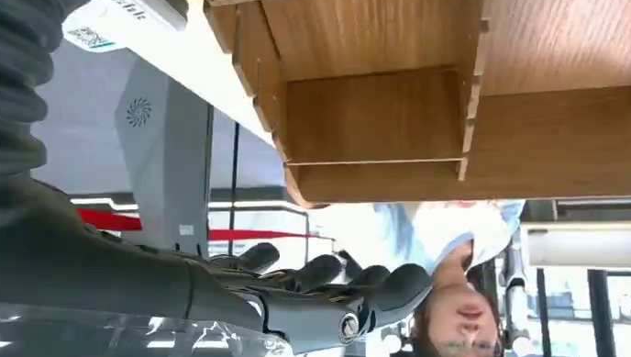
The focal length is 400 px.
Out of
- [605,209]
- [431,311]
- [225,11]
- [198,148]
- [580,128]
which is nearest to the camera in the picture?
[225,11]

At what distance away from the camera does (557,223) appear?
2203 mm

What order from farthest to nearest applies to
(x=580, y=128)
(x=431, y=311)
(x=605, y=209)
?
(x=605, y=209)
(x=431, y=311)
(x=580, y=128)

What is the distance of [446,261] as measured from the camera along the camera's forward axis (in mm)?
900

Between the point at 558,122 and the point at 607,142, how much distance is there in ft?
0.085

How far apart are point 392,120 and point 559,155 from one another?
9.2 centimetres

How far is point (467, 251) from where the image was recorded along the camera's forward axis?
0.916 meters

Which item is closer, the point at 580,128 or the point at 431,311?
the point at 580,128

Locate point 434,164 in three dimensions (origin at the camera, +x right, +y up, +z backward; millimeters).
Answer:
(69, 8, -230)

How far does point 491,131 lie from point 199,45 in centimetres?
23.8

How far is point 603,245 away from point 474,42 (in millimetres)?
2803

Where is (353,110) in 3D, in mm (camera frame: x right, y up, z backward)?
(21, 38, -223)

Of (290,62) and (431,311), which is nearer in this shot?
(290,62)

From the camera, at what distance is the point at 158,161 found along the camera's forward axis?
113.2cm

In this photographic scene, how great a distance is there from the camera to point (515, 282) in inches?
70.25

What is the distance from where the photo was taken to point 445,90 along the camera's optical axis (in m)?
0.214

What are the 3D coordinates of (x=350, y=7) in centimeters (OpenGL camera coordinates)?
(1.7, 8.2, -19.2)

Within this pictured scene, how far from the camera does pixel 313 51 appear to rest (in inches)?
8.52

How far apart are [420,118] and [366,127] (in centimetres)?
2.9

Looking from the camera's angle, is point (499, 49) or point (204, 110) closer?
point (499, 49)

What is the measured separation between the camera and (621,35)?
0.634 ft

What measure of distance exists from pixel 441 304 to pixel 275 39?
30.79 inches

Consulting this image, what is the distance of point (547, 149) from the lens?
219 mm
